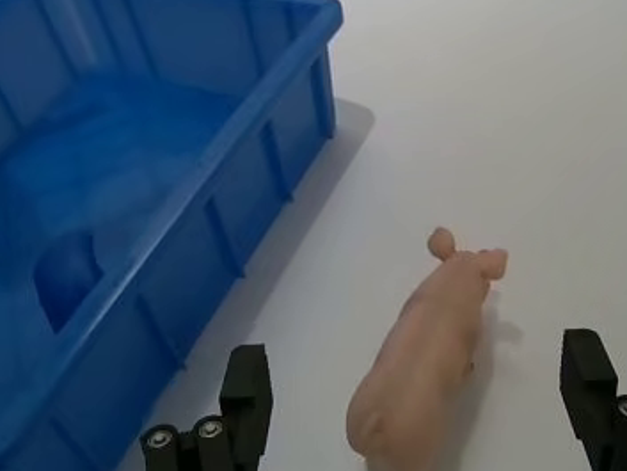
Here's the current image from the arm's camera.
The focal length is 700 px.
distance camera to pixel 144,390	27 centimetres
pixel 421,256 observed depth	32 centimetres
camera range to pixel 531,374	27 centimetres
